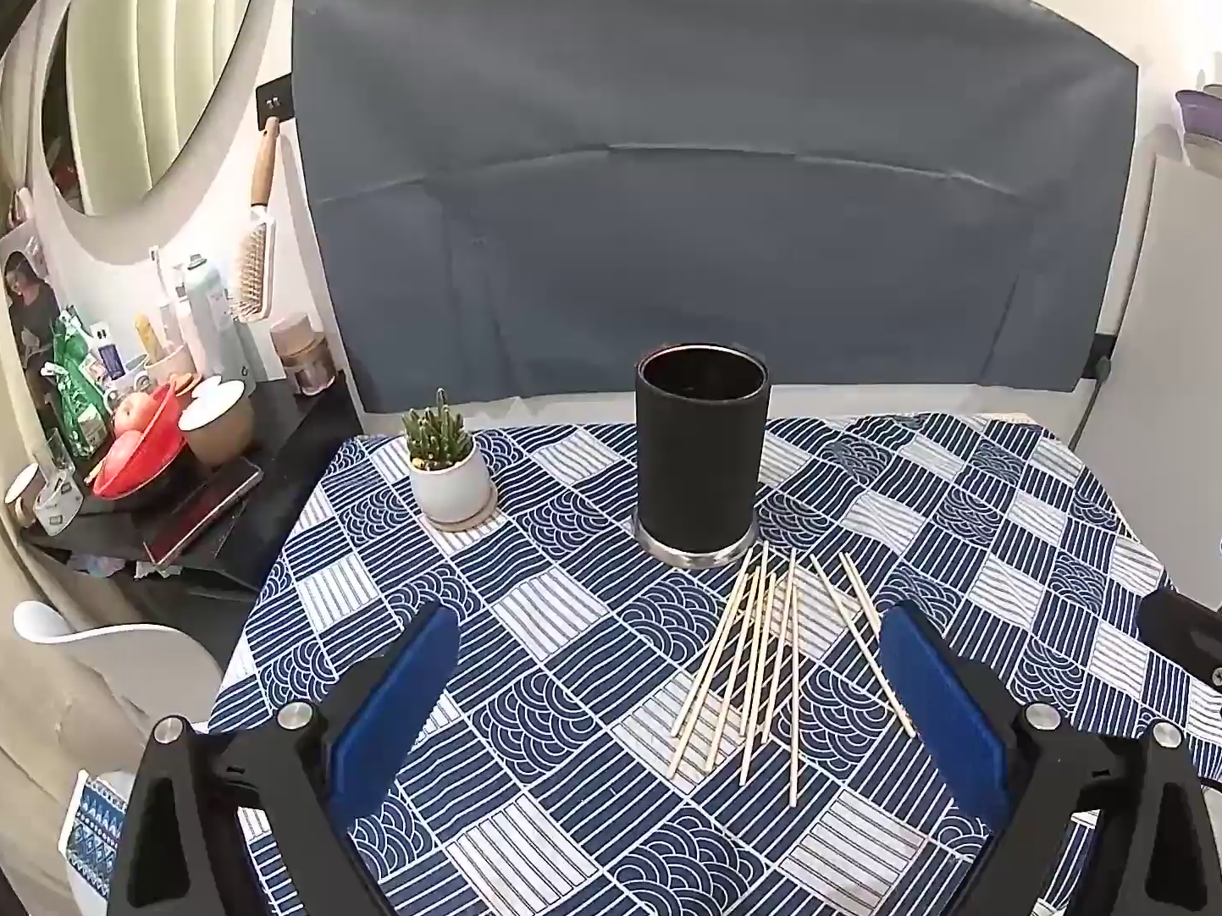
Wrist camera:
**Select the object that is smaller in real life: the small potted cactus or the tall black cylindrical holder seen at (693, 510).**
The small potted cactus

**right or left: where does the small potted cactus have to go to get to the tall black cylindrical holder seen at (693, 510)?**
Right

